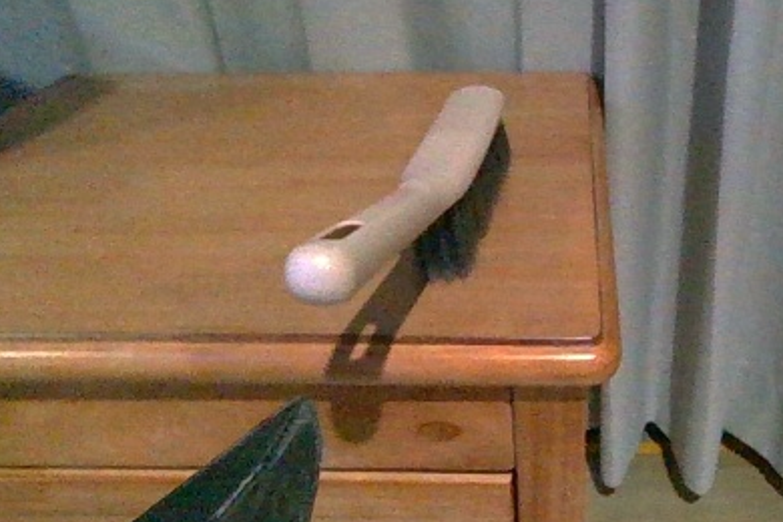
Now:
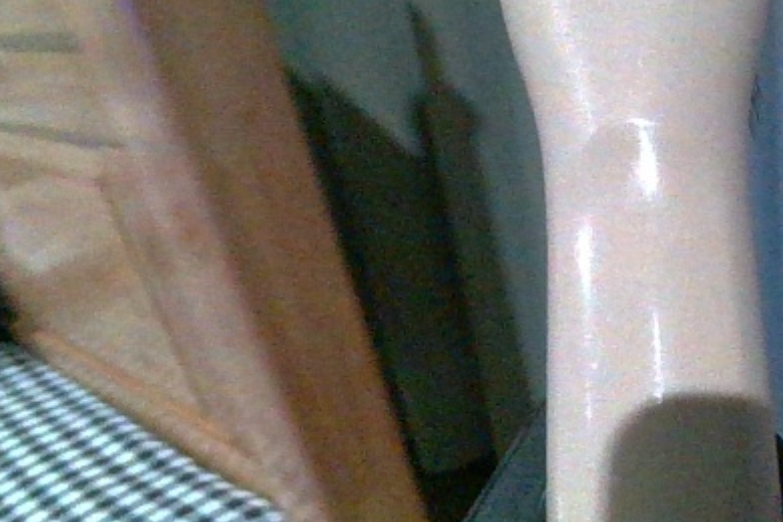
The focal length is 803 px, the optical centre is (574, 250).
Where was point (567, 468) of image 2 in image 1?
moved
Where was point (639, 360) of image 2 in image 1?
moved
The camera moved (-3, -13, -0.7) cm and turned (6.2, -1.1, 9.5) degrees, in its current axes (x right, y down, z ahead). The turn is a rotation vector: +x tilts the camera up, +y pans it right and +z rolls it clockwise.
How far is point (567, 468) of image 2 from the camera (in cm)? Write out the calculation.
Match in image 1: it moved, so can't triangulate
Estimated depth ≈ 7.6 cm
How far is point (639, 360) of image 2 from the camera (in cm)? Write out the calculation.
Match in image 1: it moved, so can't triangulate
Estimated depth ≈ 7.6 cm
